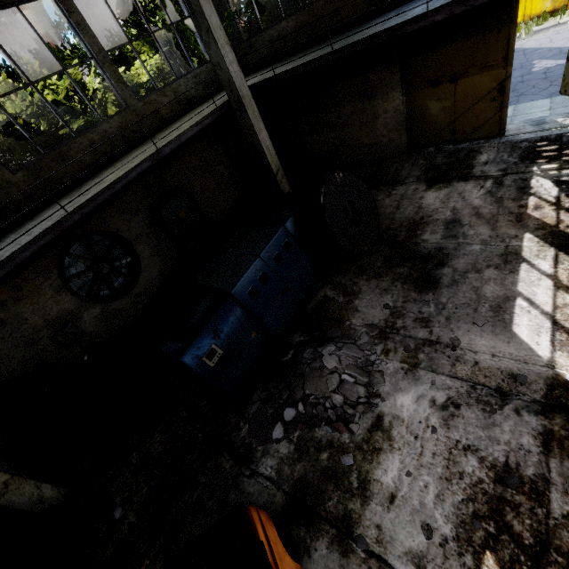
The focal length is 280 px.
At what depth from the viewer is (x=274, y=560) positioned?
3178 millimetres

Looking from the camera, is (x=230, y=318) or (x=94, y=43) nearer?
(x=230, y=318)

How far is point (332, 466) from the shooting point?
14.7 ft

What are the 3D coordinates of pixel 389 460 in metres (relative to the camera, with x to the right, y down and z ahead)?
(1.57, 2.63, 4.23)

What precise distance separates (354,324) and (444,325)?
1697mm

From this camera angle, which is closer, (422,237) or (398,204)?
(422,237)

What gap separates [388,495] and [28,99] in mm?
16891

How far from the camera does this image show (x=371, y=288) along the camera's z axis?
6.66 metres

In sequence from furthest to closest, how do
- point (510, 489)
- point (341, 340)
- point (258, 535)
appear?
1. point (341, 340)
2. point (510, 489)
3. point (258, 535)

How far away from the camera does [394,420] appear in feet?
15.0

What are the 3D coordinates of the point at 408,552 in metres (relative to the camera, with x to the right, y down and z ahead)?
(1.54, 3.32, 3.52)

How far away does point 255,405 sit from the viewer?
5.72 meters

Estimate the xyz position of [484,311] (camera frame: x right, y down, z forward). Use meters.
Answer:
(3.67, 0.50, 5.24)

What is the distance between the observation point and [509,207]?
6.71 meters

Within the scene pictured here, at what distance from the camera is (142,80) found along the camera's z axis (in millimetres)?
12672

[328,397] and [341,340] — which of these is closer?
[328,397]

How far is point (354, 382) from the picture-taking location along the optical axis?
199 inches

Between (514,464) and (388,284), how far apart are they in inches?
147

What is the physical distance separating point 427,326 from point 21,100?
16.1m

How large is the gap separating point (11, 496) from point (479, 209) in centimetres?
1147

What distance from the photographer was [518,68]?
1252cm

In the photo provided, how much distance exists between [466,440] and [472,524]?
0.96m

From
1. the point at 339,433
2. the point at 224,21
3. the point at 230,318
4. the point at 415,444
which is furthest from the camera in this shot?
the point at 224,21
